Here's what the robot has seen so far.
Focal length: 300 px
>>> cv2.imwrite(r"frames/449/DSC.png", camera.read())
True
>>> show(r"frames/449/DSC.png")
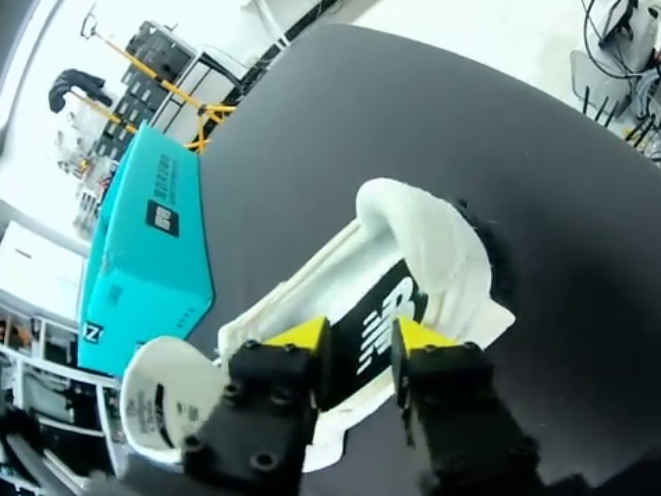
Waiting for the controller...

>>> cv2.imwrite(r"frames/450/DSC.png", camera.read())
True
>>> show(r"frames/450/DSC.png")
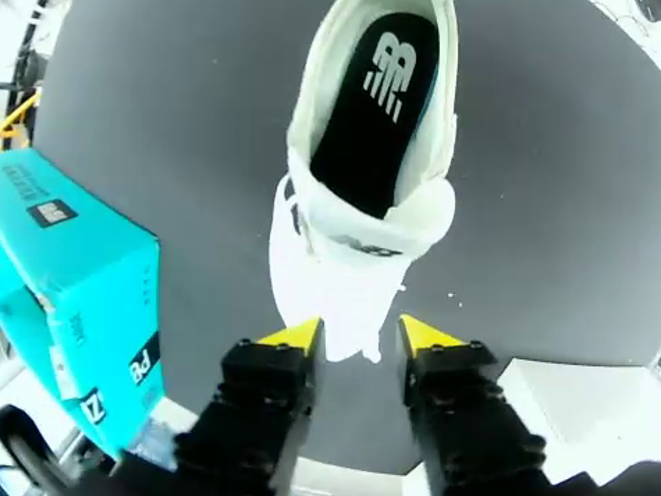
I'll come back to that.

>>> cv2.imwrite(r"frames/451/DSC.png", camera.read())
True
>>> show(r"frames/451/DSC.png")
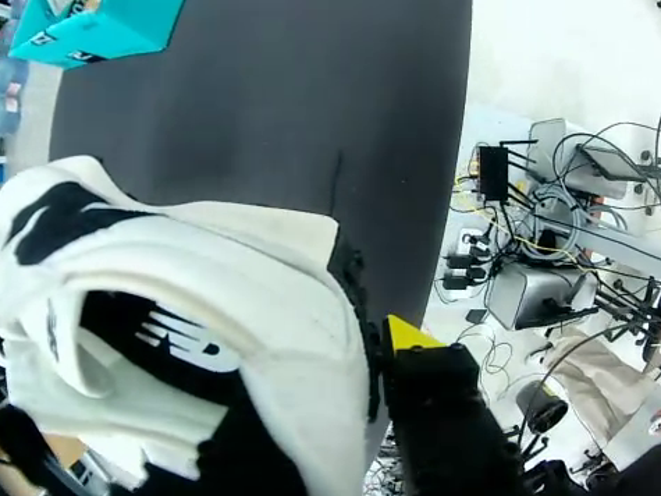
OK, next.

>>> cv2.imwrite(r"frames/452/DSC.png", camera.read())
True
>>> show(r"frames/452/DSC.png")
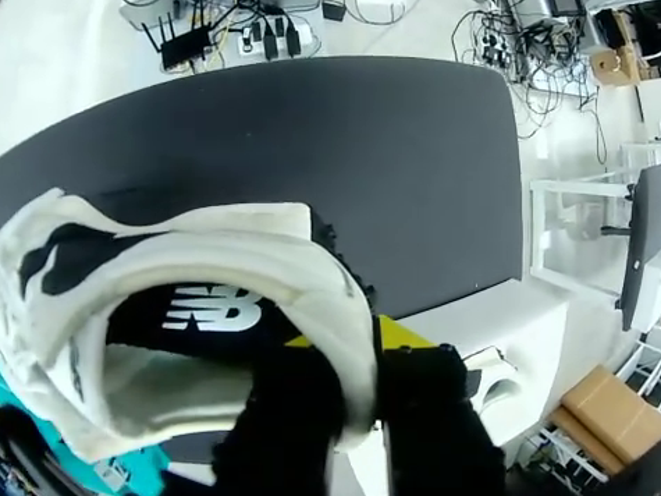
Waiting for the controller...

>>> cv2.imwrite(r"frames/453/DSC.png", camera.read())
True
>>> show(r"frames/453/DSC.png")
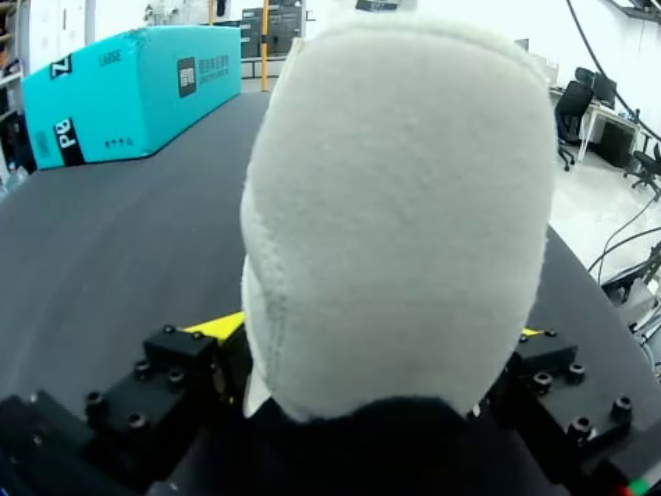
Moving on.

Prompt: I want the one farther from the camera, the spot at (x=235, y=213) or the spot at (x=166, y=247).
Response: The spot at (x=235, y=213) is further away.

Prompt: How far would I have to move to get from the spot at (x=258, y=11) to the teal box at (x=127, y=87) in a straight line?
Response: That's roughly 265.7cm.

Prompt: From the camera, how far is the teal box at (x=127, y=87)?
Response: That's 23.5cm.

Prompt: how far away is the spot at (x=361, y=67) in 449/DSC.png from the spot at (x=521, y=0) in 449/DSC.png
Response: Just about 168.8cm.

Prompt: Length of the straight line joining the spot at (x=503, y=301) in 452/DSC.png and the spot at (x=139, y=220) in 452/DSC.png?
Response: Just about 56.1cm.

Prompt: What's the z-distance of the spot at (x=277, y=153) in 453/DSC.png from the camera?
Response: Maybe 4.3cm.

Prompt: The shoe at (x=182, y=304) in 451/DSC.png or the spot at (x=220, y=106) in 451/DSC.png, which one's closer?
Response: Should be the shoe at (x=182, y=304) in 451/DSC.png.

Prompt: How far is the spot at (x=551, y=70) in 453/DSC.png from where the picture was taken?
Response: About 224.7cm from the camera.

